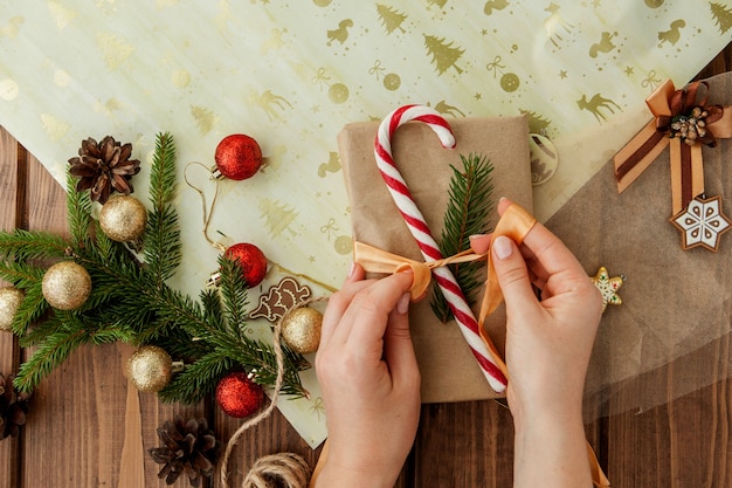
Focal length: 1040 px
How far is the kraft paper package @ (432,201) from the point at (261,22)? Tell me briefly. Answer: 18.8 centimetres
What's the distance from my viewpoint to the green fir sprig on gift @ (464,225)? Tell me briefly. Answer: I'd say 71.1 centimetres.
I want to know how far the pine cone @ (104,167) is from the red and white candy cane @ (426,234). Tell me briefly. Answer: The distance is about 23.7 centimetres.
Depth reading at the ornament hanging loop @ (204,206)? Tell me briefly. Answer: The camera is 76.3 centimetres from the ornament hanging loop @ (204,206).
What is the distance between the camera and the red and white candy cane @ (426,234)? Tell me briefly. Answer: I'd say 71.0 centimetres.
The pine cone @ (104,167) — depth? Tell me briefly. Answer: 74.9 centimetres from the camera.
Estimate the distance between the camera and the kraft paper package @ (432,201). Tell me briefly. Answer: About 72.4 centimetres.
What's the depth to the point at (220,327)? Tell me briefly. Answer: Roughly 74.4 centimetres.
